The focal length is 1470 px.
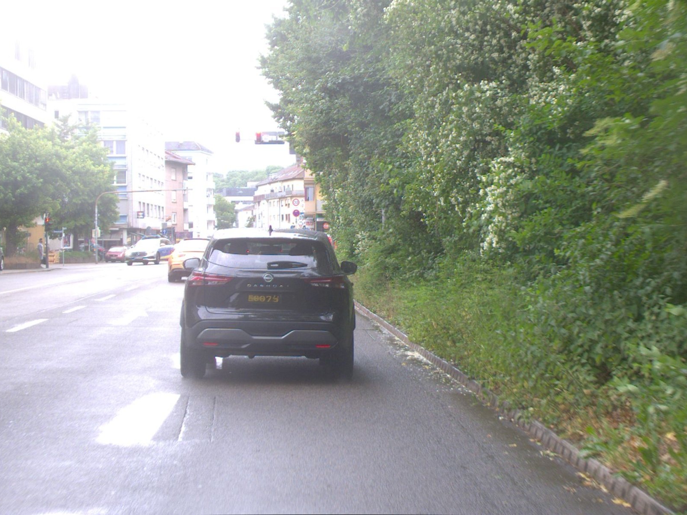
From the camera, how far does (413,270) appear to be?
27.9 meters

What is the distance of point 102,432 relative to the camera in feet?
37.8

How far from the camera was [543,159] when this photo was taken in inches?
545

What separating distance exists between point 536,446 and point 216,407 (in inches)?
147

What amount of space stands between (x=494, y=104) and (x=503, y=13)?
0.89 metres

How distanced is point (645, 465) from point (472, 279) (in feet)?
36.2

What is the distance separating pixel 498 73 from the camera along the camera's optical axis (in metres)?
15.8

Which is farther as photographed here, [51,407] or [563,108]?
[563,108]

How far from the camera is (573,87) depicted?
45.6 feet

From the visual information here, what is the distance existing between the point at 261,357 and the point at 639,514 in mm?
6667

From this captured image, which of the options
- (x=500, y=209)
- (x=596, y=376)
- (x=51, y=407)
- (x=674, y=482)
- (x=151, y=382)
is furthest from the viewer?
(x=151, y=382)

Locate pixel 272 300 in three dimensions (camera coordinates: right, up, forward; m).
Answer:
(-0.70, -0.42, 14.41)

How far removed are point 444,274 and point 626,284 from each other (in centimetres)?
1082

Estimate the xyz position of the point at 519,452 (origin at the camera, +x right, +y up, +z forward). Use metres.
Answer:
(1.26, -1.39, 10.55)

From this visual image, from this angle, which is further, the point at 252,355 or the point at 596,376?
the point at 252,355

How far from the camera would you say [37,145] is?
3115 inches

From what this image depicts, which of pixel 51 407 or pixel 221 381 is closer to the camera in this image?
pixel 51 407

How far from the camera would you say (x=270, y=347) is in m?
14.4

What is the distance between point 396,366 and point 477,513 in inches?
372

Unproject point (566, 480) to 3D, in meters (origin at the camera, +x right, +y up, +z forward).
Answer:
(1.42, -1.41, 9.43)

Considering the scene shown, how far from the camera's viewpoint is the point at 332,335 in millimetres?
14440

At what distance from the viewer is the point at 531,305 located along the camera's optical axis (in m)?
13.8

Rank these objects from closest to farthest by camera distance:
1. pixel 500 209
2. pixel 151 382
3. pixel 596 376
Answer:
1. pixel 596 376
2. pixel 500 209
3. pixel 151 382
